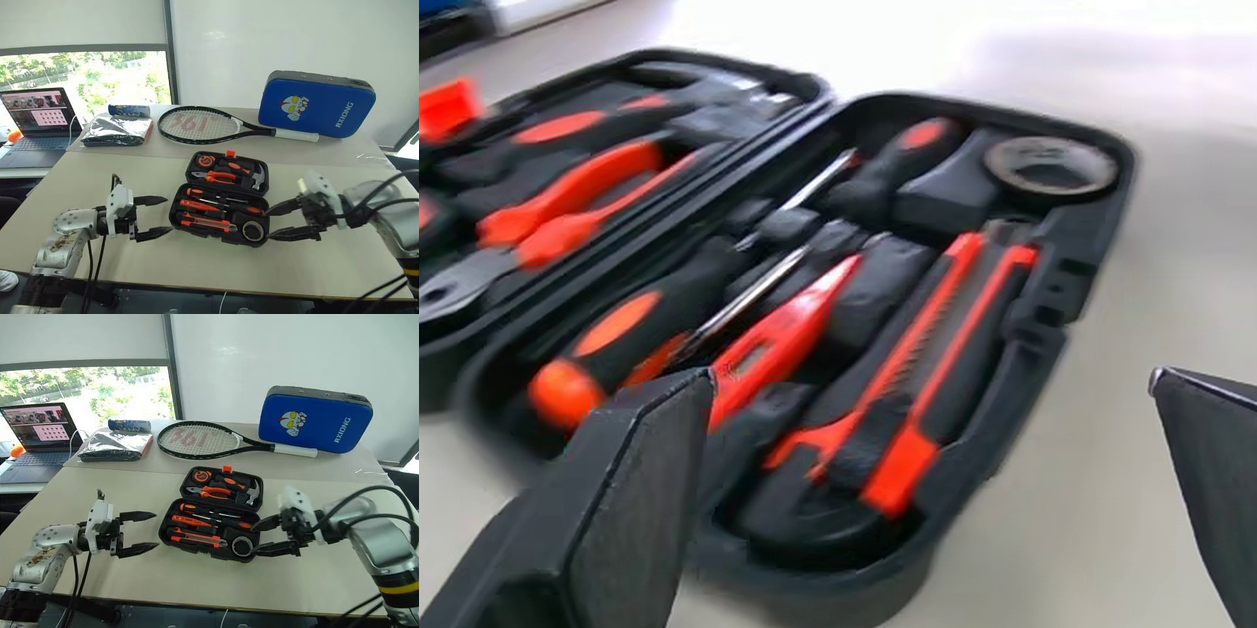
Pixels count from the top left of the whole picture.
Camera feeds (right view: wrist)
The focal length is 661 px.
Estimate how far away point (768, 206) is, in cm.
24.5
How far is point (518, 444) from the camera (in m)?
0.169
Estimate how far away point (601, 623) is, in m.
0.064
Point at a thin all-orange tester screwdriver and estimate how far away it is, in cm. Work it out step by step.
Location: (787, 330)
Edge pixels: (767, 314), (802, 361)
Apparent size = √((802 − 767)² + (361 − 314)²) = 59 px
Real size ≈ 1.8 cm
Depth = focal length × real size / apparent size = 661 × 1.8 / 59 = 20.2 cm
